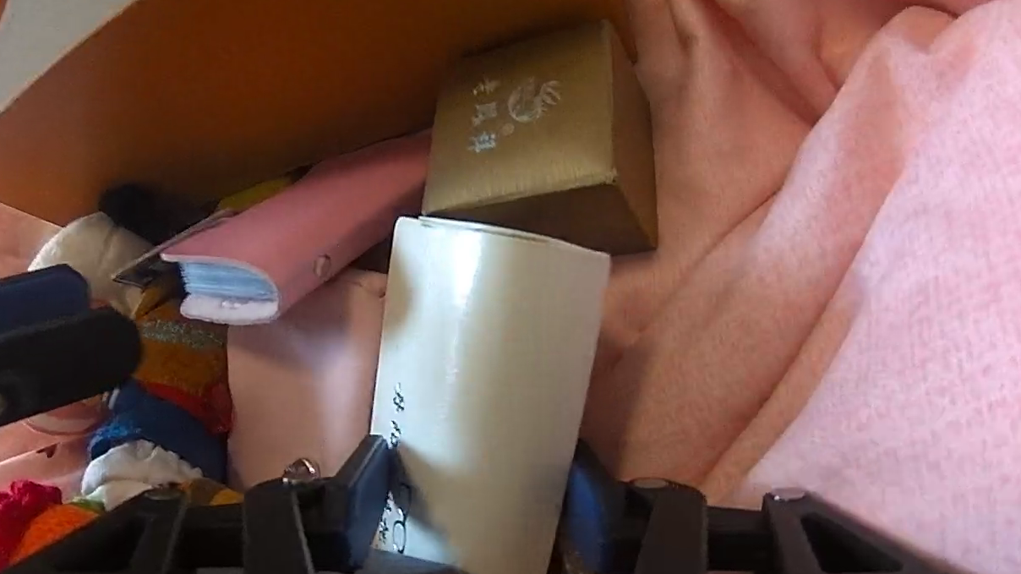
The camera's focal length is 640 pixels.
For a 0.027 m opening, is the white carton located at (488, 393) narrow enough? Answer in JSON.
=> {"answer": false}
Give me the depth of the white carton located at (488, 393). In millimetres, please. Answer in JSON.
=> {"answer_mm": 112}
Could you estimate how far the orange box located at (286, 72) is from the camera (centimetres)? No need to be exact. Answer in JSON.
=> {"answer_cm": 20}
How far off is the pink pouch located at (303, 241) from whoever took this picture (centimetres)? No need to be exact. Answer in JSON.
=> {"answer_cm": 17}
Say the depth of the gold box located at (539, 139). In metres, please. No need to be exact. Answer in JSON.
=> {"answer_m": 0.17}
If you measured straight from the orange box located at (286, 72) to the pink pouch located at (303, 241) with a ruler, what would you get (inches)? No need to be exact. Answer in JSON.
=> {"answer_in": 3}
